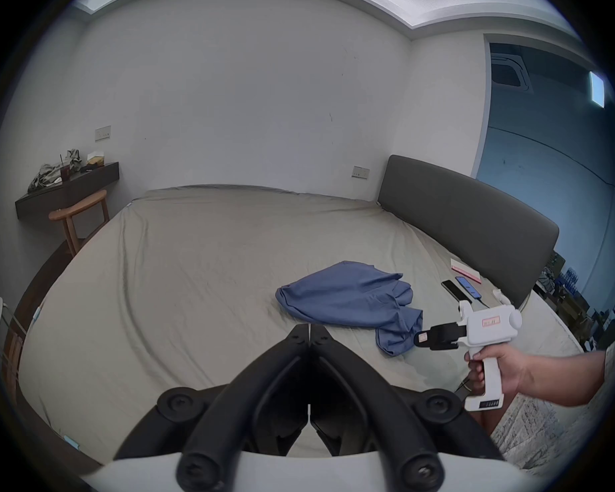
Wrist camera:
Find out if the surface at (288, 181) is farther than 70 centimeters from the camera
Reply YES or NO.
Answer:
YES
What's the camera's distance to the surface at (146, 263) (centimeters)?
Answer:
46.1 centimeters
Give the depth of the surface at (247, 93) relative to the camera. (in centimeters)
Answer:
97.0 centimeters
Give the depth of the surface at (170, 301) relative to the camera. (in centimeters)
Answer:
38.4 centimeters
